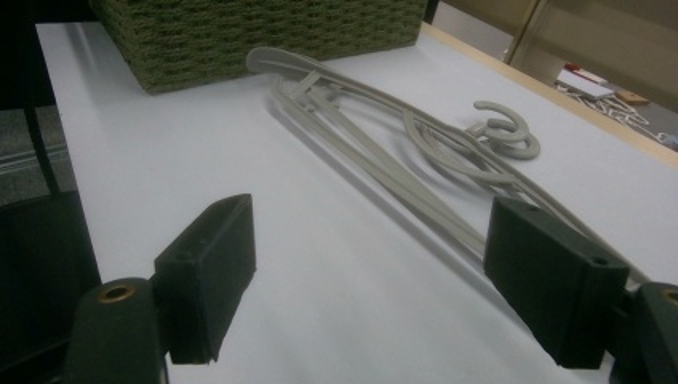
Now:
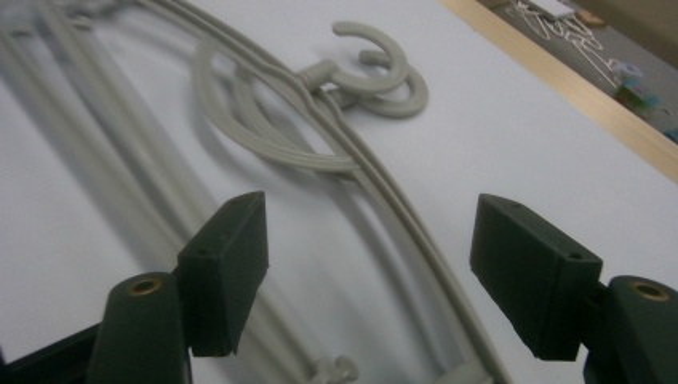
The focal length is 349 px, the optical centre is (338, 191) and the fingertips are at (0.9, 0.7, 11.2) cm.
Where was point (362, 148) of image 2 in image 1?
[514, 171]
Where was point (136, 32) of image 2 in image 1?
[356, 110]
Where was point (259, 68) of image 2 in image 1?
[443, 127]
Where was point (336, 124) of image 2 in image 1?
[495, 157]
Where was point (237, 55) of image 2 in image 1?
[428, 121]
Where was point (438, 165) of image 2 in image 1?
[559, 187]
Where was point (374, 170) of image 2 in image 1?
[528, 183]
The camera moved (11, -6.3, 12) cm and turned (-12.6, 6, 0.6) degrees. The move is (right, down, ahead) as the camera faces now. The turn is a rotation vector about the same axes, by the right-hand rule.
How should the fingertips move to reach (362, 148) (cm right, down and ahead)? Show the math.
Same point in image 1: (514, 171)
Lens distortion: small
Without the rotation = (514, 171) rotated by (12.6, -6, -0.6) degrees = (475, 93)
Parallax in x = 475 - 362 = 113 px
Pixels from centre = 475 - 338 = 137 px
Depth = (focal length * move right - pixels from centre * move ahead) / parallax = (349 * 11 - 137 * 12) / 113 = (3839 - 1644) / 113 = 2195 / 113 = 19.4 cm
Right of the camera = (x - centre x) * depth / focal length = (362 - 338) * 19.4 / 349 = 1.3 cm
Down from the camera = (y - centre y) * depth / focal length = (148 - 191) * 19.4 / 349 = -2.4 cm
Offset = (right, down, depth) - fingertips = (1.3, -2.4, 19.4) - (0.9, 0.7, 11.2) = (0.4, -3.1, 8.2) cm
Between the fingers? no
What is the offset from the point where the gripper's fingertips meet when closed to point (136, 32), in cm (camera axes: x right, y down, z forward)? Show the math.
Same point in image 1: (356, 110)
Lens distortion: small
Without the rotation = (356, 110) rotated by (12.6, -6, -0.6) degrees = (318, 23)
Parallax in x = 318 - 136 = 182 px
Pixels from centre = 318 - 338 = -20 px
Depth = (focal length * move right - pixels from centre * move ahead) / parallax = (349 * 11 - (-20) * 12) / 182 = (3839 - (-240)) / 182 = 4079 / 182 = 22.4 cm
Right of the camera ~ -13.1 cm
Down from the camera ~ -10.3 cm
Offset = (right, down, depth) - fingertips = (-13.1, -10.3, 22.4) - (0.9, 0.7, 11.2) = (-14.0, -11.0, 11.2) cm
Between the fingers? no
